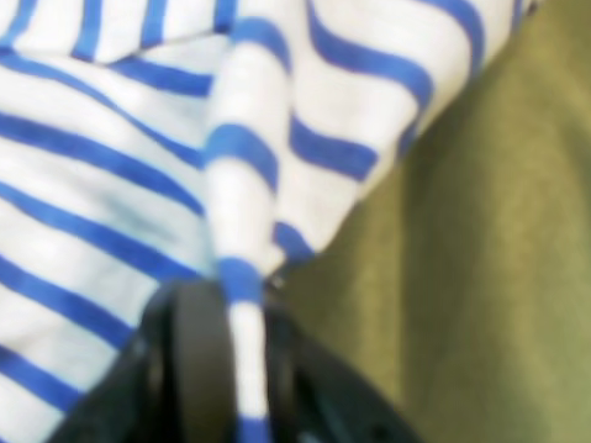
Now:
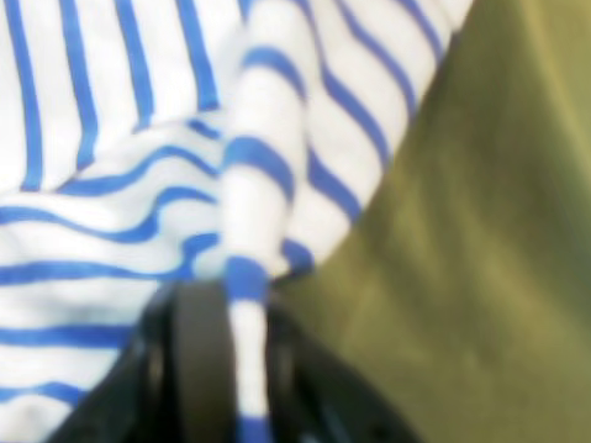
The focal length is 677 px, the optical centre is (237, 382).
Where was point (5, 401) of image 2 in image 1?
out of view
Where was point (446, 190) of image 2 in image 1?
out of view
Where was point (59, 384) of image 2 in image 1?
out of view
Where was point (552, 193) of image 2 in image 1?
out of view
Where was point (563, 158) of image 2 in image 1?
out of view
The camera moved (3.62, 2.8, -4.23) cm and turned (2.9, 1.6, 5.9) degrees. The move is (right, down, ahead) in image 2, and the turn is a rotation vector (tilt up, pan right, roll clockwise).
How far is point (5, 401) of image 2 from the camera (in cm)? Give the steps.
Match in image 1: out of view, so can't triangulate
Depth by eye ≈ 16.3 cm
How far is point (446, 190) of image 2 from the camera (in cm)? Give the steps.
Match in image 1: out of view, so can't triangulate
Depth by eye ≈ 17.5 cm
